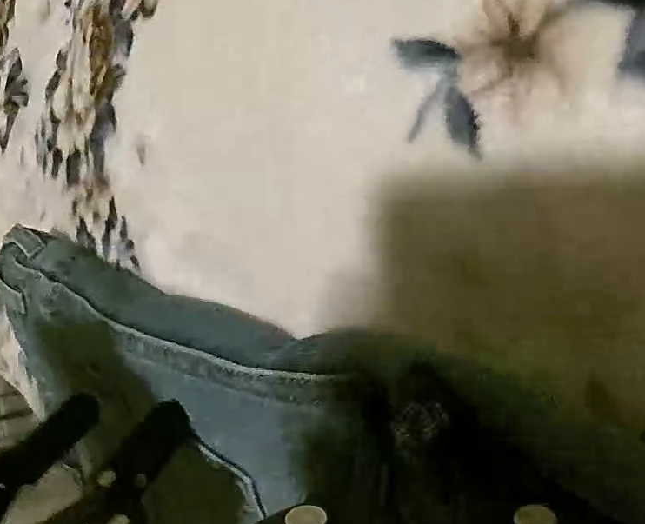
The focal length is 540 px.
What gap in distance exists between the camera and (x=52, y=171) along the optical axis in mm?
354

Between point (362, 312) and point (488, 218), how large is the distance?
0.050m

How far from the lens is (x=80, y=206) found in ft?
1.043

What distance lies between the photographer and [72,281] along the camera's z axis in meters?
0.245

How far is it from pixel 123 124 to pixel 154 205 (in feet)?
0.193

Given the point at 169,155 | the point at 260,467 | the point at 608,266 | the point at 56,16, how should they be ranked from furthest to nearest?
the point at 56,16
the point at 169,155
the point at 260,467
the point at 608,266

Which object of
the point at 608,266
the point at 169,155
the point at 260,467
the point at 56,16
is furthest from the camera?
the point at 56,16

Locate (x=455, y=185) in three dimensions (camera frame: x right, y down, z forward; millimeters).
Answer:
(35, -21, 140)

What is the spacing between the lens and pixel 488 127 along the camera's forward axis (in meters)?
0.132

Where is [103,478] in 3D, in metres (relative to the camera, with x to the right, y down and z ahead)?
(-0.079, 0.073, 0.166)

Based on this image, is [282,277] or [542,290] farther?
[282,277]

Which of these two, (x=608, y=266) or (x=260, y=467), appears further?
(x=260, y=467)

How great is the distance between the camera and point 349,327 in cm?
16.8

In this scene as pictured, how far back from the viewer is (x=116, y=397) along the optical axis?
0.226m

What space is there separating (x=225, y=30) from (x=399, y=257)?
126 mm

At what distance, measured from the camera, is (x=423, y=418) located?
115mm

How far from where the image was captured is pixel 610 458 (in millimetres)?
104

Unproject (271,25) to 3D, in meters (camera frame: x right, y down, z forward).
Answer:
(-0.022, -0.087, 0.187)

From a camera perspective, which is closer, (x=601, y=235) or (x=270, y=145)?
(x=601, y=235)

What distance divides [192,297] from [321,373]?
0.102 m

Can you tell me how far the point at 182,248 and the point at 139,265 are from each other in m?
0.044

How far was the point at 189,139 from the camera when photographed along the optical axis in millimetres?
226

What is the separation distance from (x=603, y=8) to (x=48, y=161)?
1.221 feet
